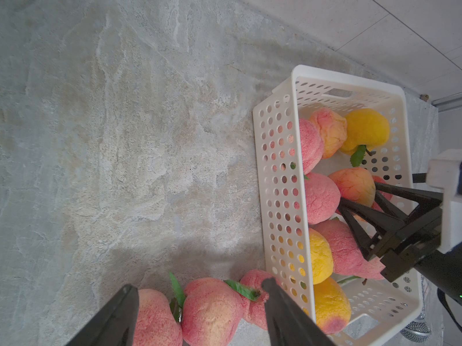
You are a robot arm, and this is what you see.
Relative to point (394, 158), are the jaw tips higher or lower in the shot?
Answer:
The jaw tips are lower in the shot.
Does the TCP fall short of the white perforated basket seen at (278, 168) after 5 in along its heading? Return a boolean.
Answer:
true
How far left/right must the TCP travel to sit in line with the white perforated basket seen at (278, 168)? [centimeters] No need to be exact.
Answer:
Around 9 cm right.
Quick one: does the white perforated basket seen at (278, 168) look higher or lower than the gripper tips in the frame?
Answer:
The white perforated basket seen at (278, 168) is higher in the frame.
